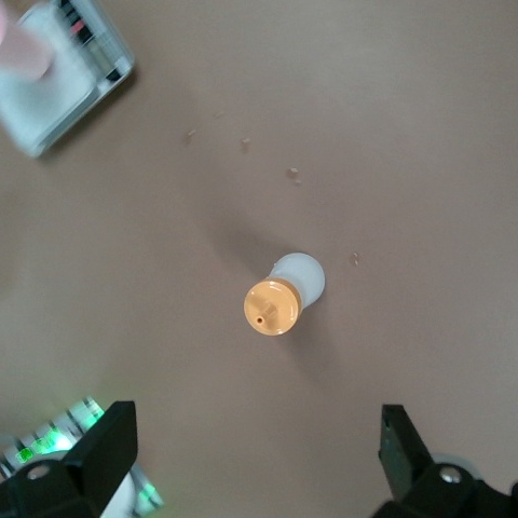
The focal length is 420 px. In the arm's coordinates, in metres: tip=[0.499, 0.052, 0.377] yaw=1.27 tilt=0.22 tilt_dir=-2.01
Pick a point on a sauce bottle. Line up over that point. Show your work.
Sauce bottle: at (282, 297)
Where the gripper would land: (342, 281)
Error right in the picture ~ -0.043 m
Error up in the picture ~ 0.006 m (measured in the arm's xy plane; from this camera angle, the point appears below the landing spot)
Picture right, in the arm's axes = (cos(yaw), sin(yaw)) = (cos(1.27), sin(1.27)) = (0.296, 0.955)
Picture up, in the arm's axes = (-sin(yaw), cos(yaw)) = (-0.955, 0.296)
Move = error right * picture right + error up * picture up = -0.043 * (0.296, 0.955) + 0.006 * (-0.955, 0.296) = (-0.018, -0.039) m
Target = tip + move = (0.499, 0.052) + (-0.018, -0.039) = (0.481, 0.013) m
Length of the move = sqrt((-0.018)**2 + (-0.039)**2) = 0.043 m
Lined up already (within 0.02 m)? 0.043 >= 0.02, so no
